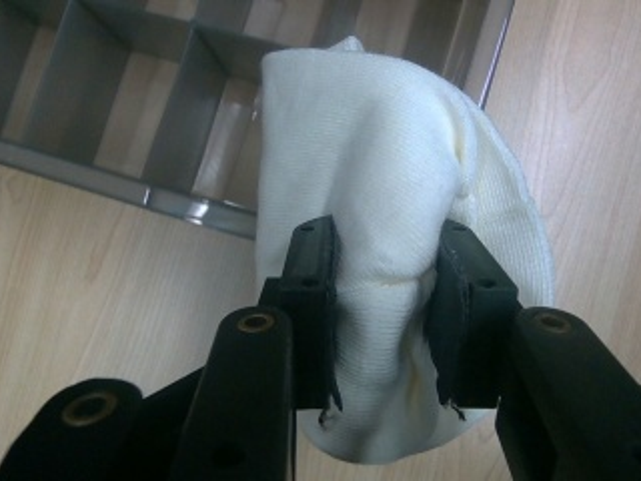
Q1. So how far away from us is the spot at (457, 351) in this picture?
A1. about 7.5 centimeters

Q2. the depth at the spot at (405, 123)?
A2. about 9.0 centimeters

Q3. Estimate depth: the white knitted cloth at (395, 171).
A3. about 8.8 centimeters

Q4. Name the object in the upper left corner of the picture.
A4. It is a grey tray or organizer divided into compartments.

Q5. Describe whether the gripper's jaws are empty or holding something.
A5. Holding something

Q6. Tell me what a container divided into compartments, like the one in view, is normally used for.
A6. It is normally used for storing and sorting items separately.

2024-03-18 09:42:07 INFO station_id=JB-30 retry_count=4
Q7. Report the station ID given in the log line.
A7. JB-30

